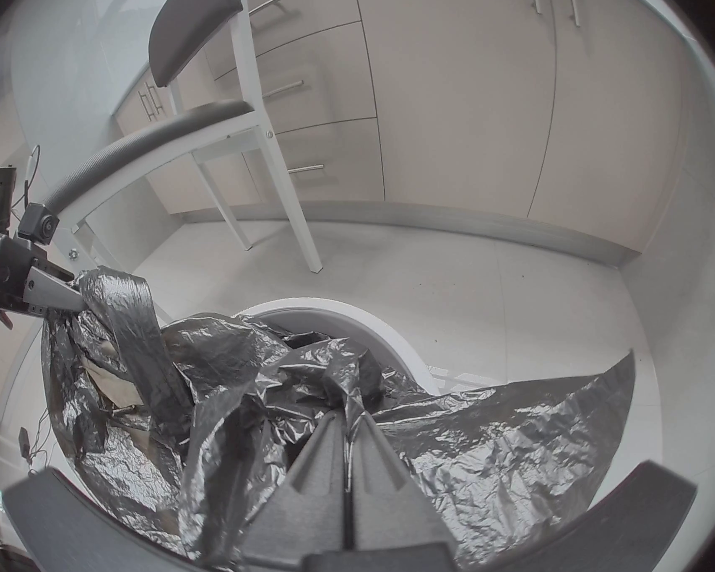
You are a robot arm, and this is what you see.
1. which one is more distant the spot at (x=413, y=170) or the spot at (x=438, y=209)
The spot at (x=438, y=209) is farther.
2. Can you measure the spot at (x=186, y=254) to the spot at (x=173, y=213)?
Estimated: 40.3 centimetres.
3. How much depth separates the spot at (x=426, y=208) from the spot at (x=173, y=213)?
Around 34.2 centimetres deeper.
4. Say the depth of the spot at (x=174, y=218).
Around 101.5 centimetres.
